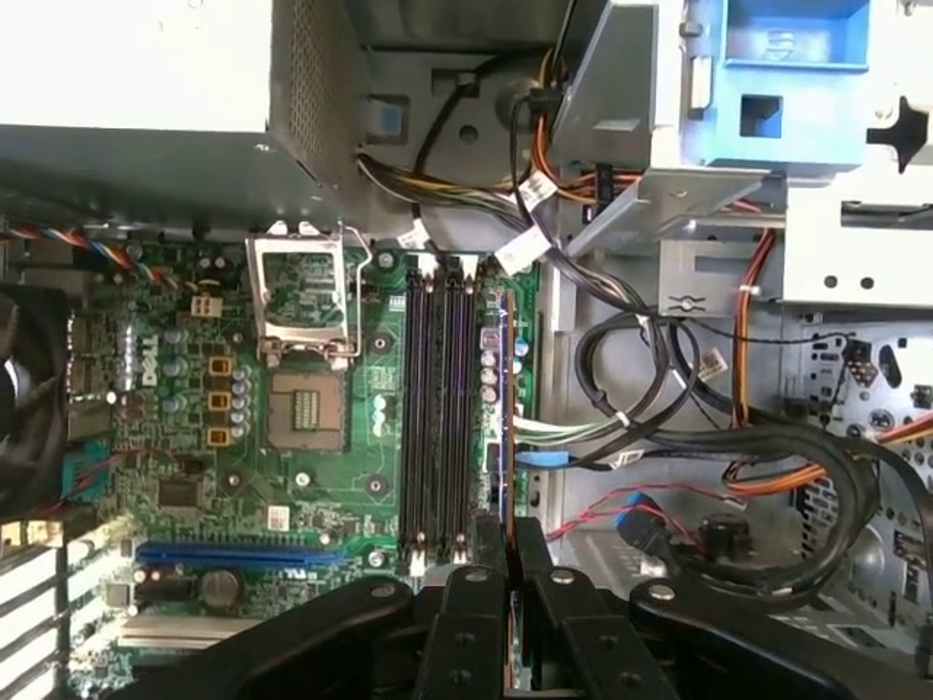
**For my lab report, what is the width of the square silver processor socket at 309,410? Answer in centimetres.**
Probably around 4.0 cm.

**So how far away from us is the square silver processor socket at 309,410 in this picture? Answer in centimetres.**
Close to 30.2 cm.

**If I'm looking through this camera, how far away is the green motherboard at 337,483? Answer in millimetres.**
It's about 305 mm away.

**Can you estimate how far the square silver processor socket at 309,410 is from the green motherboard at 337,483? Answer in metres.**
0.041 m or so.

